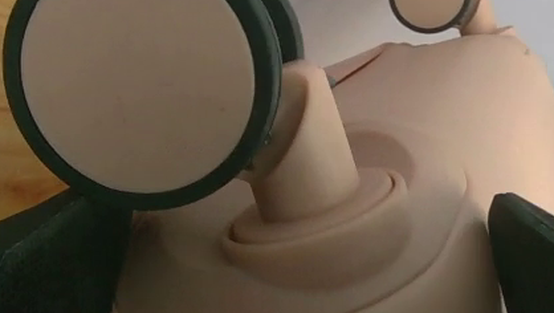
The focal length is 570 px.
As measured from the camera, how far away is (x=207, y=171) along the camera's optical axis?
9.6cm

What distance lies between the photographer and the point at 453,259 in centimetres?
12.3

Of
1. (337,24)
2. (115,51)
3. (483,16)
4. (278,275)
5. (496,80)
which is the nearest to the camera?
(115,51)

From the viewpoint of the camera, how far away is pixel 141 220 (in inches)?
5.56

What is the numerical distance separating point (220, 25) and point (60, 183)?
244 millimetres

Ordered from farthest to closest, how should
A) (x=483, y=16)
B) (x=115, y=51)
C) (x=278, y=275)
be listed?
(x=483, y=16)
(x=278, y=275)
(x=115, y=51)

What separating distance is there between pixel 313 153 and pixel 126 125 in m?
0.036

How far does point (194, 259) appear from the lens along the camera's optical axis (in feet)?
0.407

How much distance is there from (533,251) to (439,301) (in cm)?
2.2

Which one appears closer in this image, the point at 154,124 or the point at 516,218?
the point at 154,124

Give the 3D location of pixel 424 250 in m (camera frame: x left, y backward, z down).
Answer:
(-0.032, -0.121, 0.020)

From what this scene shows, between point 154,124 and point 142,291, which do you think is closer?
point 154,124

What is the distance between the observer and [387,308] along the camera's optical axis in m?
0.111

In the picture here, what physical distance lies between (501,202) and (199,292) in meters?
0.074

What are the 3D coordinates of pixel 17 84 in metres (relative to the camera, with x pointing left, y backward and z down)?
(0.042, -0.096, -0.012)

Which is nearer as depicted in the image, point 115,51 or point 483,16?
point 115,51

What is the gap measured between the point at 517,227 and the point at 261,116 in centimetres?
6.8

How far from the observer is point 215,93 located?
0.092 m

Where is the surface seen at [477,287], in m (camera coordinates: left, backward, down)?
(-0.044, -0.124, 0.029)

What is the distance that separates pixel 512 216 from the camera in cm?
12.7

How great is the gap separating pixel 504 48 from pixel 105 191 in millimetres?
278

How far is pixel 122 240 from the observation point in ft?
0.432

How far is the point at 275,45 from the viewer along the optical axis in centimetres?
9.2
